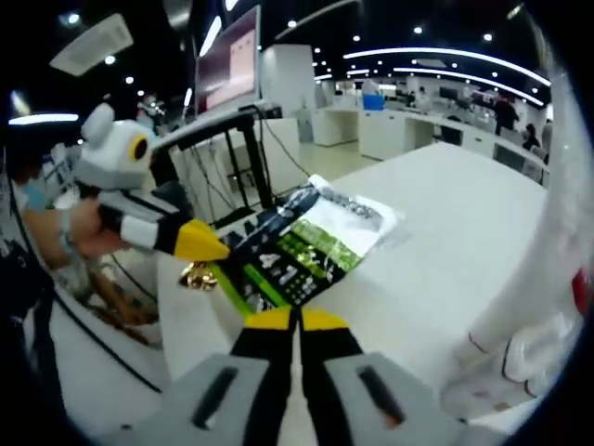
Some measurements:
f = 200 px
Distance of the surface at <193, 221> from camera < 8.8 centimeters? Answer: No.
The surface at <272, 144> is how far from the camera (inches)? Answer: 68.8
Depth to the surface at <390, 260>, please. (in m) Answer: 0.220
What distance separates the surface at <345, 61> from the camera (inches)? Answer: 158.2
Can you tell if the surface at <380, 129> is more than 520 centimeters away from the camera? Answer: No.
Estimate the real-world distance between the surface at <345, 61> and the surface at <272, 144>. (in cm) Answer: 471.2
